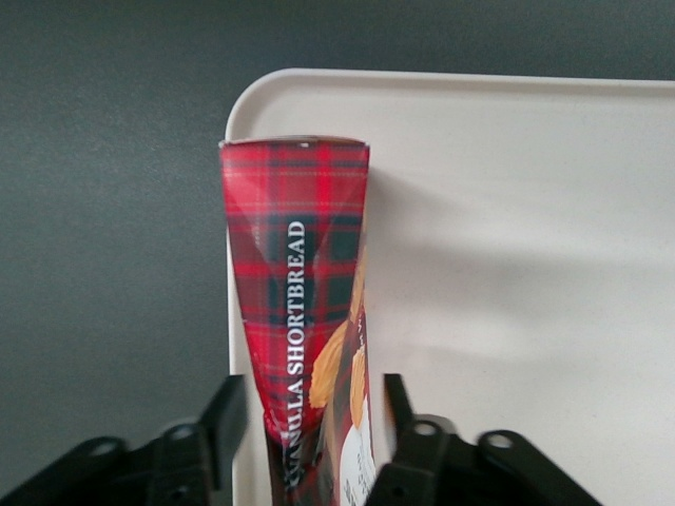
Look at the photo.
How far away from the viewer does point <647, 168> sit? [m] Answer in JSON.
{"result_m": 0.212}
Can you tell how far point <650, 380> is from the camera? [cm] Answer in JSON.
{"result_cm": 22.6}
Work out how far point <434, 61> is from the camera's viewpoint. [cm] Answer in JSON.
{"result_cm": 20.6}
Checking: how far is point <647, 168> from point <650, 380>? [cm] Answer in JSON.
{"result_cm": 11.6}
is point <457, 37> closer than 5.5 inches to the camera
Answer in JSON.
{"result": false}
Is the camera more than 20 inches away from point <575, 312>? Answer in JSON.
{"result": false}
